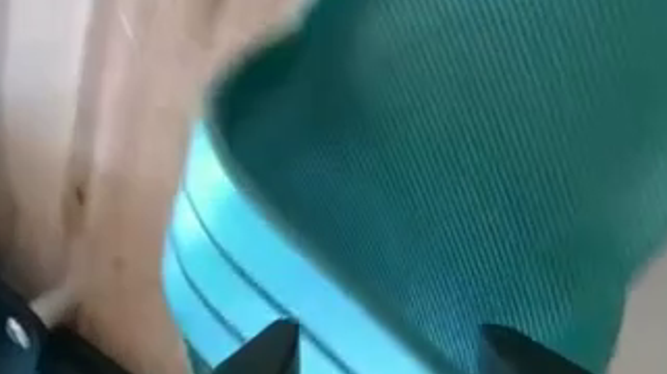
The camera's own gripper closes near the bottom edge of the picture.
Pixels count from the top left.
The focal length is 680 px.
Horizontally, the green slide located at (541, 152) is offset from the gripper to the right.
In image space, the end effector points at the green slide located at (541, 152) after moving up.
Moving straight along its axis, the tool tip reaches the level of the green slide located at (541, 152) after 1.6 inches.
